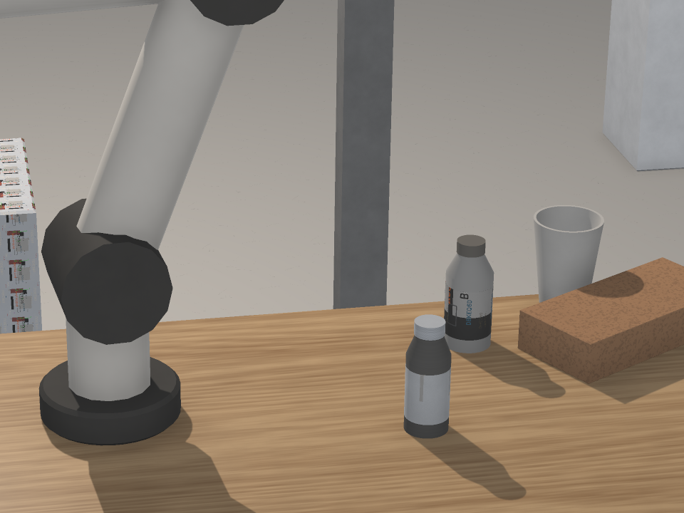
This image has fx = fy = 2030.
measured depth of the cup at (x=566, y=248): 7.2 ft
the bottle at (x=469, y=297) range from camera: 6.9 ft
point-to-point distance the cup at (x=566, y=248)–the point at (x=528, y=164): 8.5 ft
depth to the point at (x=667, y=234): 14.5 ft
